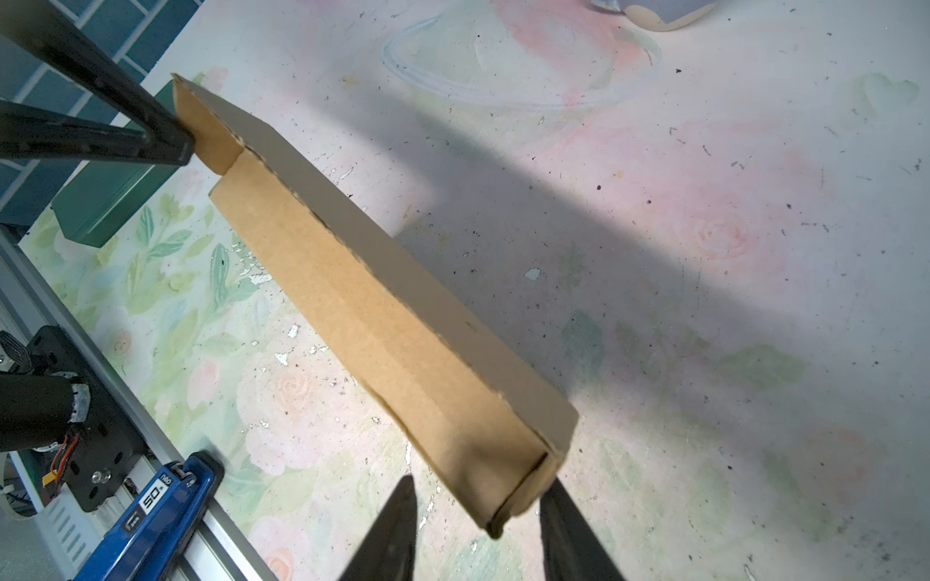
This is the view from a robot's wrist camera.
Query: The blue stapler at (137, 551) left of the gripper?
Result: yes
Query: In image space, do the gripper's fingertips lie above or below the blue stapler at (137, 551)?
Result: In the frame, the gripper's fingertips are above the blue stapler at (137, 551).
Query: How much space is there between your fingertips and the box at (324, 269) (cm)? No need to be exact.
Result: Around 10 cm to the box at (324, 269).
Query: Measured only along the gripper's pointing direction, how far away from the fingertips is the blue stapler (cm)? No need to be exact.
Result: Around 9 cm forward.
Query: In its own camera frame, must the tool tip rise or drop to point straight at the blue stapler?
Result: Looks like down.
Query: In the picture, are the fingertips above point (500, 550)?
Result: Yes.
